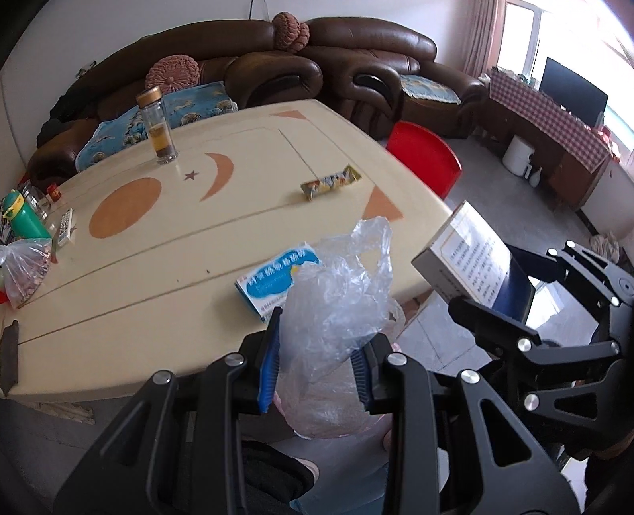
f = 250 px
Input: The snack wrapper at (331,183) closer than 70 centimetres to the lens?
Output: yes
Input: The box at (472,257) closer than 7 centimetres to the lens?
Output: no
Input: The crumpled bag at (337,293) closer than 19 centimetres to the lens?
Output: yes
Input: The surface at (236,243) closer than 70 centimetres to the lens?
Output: yes
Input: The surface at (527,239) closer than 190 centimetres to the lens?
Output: yes
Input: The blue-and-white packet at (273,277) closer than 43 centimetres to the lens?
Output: yes
